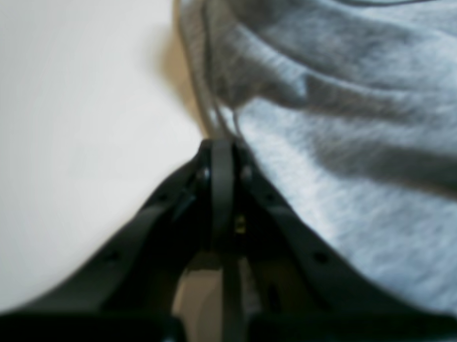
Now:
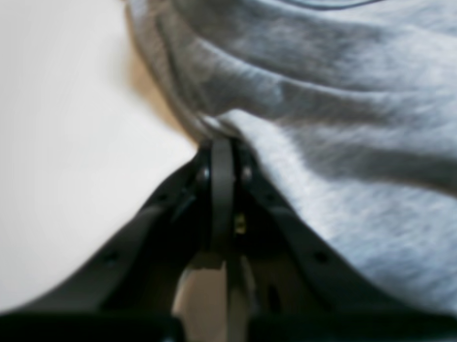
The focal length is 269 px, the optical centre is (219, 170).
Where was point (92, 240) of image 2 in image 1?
hidden
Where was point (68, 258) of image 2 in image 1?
hidden
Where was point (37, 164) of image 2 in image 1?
[166, 90]
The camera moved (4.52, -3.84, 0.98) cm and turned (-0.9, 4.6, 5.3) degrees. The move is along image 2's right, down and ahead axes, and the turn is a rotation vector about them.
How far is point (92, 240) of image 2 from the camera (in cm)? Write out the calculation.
Match in image 1: hidden, so can't triangulate
Depth by eye ~ 12.5 cm
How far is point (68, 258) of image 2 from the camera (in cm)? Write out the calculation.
Match in image 1: hidden, so can't triangulate
Depth by eye ~ 12.2 cm
